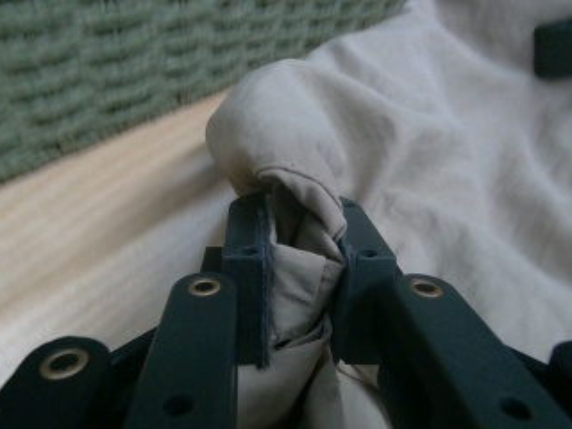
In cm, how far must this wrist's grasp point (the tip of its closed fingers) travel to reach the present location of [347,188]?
4.3

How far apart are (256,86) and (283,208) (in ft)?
0.12

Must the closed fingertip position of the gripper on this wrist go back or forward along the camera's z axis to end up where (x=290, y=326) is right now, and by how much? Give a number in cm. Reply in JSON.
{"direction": "back", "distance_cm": 2.4}

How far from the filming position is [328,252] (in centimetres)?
8.7

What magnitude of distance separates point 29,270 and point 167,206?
5.0cm

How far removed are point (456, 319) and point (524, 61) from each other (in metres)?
0.18

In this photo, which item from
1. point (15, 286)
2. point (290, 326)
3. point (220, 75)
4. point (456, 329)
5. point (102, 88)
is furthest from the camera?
point (220, 75)

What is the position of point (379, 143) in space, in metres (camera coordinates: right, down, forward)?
(0.036, -0.028, 0.155)

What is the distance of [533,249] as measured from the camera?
0.17m

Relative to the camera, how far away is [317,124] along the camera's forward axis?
0.11 metres

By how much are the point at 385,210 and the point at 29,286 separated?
12.4 centimetres

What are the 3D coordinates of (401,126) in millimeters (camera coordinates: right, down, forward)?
(45, -35, 158)

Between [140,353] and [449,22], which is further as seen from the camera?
[449,22]

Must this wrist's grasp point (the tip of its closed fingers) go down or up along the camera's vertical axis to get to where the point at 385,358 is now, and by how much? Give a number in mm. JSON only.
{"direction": "down", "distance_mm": 21}

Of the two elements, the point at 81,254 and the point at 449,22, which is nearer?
the point at 81,254

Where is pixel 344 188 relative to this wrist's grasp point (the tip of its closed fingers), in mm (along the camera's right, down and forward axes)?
(20, -16, 33)

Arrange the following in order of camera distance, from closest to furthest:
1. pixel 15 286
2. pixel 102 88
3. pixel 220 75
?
pixel 15 286 < pixel 102 88 < pixel 220 75

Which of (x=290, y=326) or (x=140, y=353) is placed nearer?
(x=140, y=353)

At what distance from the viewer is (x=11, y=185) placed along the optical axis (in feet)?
0.42

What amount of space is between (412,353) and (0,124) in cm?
13.1

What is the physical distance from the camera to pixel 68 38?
0.11 m

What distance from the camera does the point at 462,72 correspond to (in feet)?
0.64

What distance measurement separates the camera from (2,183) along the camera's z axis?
0.418 feet

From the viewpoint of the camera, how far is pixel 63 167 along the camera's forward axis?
0.14 metres

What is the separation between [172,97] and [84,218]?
0.07 meters

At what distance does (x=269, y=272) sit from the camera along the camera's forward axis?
8.3 centimetres

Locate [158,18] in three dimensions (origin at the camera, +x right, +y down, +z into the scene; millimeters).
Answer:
(-46, -70, 133)
